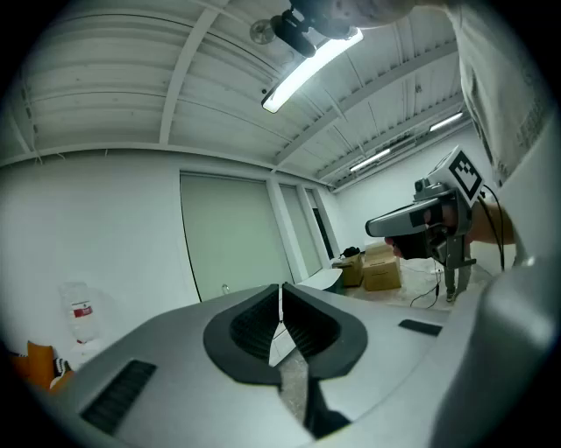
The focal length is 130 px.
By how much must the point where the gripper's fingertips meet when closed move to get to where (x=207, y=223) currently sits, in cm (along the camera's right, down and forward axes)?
(-93.4, -4.8, 145.2)

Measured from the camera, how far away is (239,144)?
1.796m

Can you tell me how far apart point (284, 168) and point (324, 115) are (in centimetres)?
122.6

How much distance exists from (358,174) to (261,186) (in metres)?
3.463

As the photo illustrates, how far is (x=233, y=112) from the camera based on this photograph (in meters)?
1.246

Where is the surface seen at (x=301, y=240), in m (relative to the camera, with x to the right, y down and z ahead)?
(0.446, 0.366, 2.785)

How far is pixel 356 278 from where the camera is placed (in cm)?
226.4

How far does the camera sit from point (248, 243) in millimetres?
1895

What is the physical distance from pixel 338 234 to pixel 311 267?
1.664m

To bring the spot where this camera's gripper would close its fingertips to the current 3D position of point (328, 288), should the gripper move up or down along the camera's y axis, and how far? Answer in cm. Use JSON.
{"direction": "down", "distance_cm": 73.7}

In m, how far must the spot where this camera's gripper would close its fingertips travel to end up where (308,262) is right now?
2.807

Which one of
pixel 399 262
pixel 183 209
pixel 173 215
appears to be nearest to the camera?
pixel 173 215

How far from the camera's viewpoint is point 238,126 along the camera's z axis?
1474 mm

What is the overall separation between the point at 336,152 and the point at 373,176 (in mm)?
2178

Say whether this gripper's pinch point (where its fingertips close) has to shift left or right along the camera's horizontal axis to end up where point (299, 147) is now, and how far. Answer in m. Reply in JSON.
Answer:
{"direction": "right", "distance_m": 0.309}

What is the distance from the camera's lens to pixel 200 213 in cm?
153.1

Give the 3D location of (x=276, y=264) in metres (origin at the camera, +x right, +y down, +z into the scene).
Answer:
(-0.059, 0.689, 2.127)

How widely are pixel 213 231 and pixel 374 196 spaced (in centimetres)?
477.5

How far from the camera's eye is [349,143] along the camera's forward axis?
2502 mm

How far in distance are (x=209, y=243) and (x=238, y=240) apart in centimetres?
41.0

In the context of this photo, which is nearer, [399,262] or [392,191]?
[399,262]

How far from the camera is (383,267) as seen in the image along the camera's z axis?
69.00 inches

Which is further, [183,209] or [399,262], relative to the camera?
[399,262]

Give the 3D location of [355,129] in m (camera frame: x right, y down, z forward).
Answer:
(1.461, -1.817, 2.054)

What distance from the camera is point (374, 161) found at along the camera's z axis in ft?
11.053

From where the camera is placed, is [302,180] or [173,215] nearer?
[173,215]

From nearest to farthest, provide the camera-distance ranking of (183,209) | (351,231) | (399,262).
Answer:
(183,209), (399,262), (351,231)
